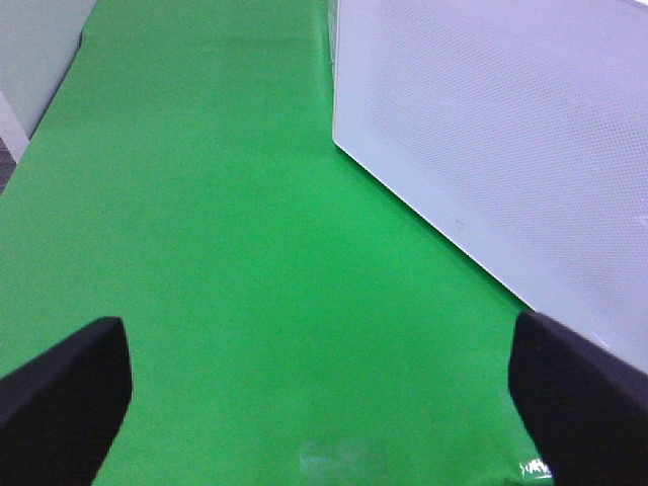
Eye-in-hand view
Taking depth into account, what's the distance between pixel (154,464) and the door at (507,132)? Use a full sentence.
Answer:
The straight-line distance between pixel (154,464) and the door at (507,132) is 33.0 centimeters.
Give me the range from the camera to the door at (507,132). Use a full sentence.
Answer:
The door at (507,132) lies at roughly 35.1 centimeters from the camera.
Camera distance of pixel (404,86)? Tell me briefly.
Answer:
The photo places pixel (404,86) at a depth of 42.1 centimeters.
What distance is pixel (642,319) from the camera at? Tell me briefly.
Answer:
Along the camera's viewing axis, pixel (642,319) is 32.9 centimeters out.
I need the actual distance from pixel (109,236) to pixel (642,319), not the on-screen one. Use a full sentence.
Answer:
The direct distance between pixel (109,236) and pixel (642,319) works out to 43.8 centimeters.
Estimate how far from the lens pixel (109,236) is. Tell me briefly.
Answer:
The camera sees pixel (109,236) at a depth of 47.5 centimeters.
